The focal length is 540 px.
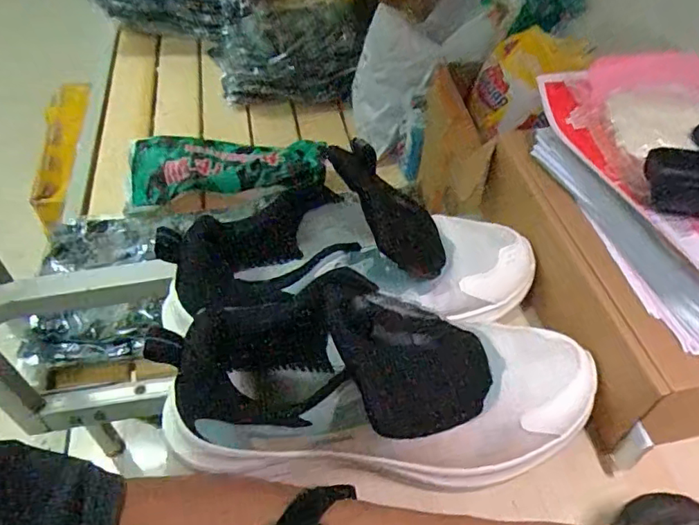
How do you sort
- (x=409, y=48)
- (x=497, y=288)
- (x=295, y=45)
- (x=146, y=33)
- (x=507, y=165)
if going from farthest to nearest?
(x=146, y=33) → (x=295, y=45) → (x=409, y=48) → (x=507, y=165) → (x=497, y=288)

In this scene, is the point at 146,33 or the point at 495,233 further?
the point at 146,33

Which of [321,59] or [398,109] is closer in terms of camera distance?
[398,109]

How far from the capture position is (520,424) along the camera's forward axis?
0.33 metres

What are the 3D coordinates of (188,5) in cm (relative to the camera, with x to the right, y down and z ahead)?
(-40.5, -64.6, 136.8)

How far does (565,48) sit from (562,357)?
542mm

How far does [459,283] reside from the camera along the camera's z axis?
402mm

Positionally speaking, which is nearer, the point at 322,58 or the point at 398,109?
the point at 398,109

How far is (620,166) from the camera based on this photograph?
39.4 centimetres

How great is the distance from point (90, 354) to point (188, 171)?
0.37 meters

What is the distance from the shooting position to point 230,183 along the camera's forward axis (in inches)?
37.99

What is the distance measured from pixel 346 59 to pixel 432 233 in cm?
93.8

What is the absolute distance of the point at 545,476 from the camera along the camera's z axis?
36.6cm

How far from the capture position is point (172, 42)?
4.580 feet

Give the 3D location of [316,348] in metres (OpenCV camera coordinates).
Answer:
(-0.022, 0.058, 0.370)

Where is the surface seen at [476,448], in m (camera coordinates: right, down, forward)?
(0.078, 0.114, 0.332)

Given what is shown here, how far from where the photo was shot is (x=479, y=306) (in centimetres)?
41.0

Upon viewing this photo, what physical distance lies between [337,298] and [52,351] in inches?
22.12

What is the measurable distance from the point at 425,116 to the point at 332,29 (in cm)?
36.5

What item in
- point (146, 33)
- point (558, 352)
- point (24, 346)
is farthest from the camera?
point (146, 33)

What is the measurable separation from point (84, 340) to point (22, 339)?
7.7 cm

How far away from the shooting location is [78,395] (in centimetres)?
72.7

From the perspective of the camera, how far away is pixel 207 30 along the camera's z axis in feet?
4.70
